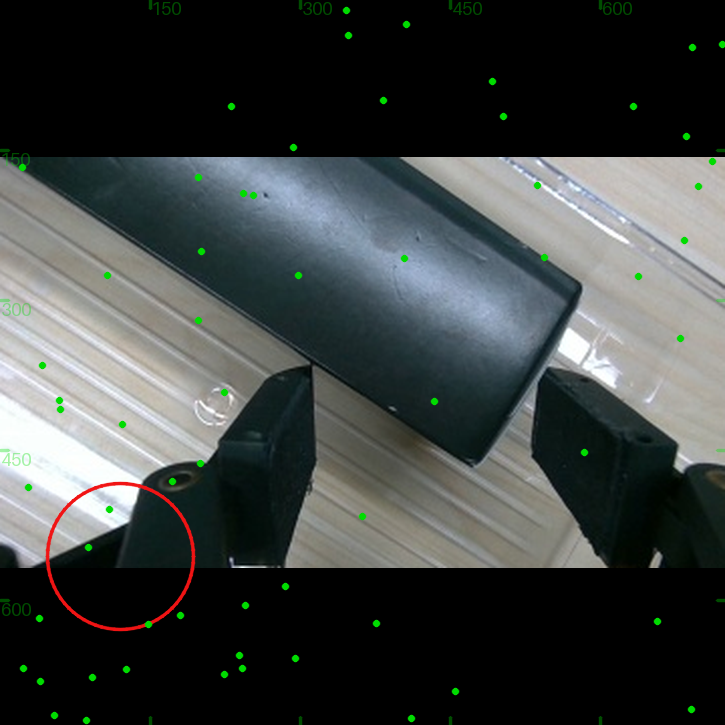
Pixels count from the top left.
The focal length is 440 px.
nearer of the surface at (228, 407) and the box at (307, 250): The box at (307, 250).
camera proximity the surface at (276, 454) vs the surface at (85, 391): The surface at (276, 454).
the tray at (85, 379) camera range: 146 mm.
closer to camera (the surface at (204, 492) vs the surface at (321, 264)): The surface at (204, 492).
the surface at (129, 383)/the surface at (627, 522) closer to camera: The surface at (627, 522).
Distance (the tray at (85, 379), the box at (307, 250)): 88 mm.
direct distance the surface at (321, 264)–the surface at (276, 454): 60 mm.
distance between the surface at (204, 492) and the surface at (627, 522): 68 mm.
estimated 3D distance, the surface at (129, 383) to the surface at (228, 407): 33 mm.
